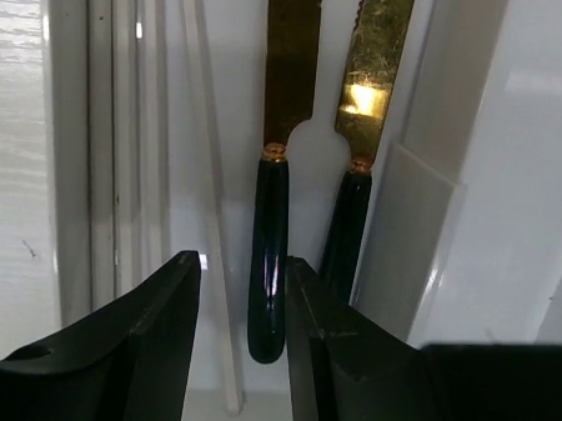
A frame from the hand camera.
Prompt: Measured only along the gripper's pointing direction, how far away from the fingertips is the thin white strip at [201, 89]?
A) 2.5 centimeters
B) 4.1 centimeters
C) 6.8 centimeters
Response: B

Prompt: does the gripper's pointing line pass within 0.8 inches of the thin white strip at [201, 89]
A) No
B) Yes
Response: A

